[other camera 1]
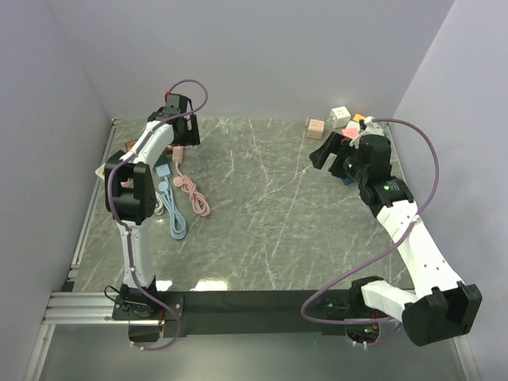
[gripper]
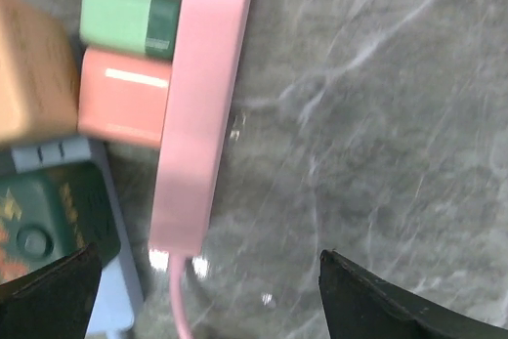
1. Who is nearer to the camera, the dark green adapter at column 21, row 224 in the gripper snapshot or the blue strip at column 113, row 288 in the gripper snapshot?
the dark green adapter
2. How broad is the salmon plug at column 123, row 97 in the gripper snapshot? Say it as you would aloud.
four centimetres
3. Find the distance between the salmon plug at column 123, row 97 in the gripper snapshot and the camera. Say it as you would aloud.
eighteen centimetres
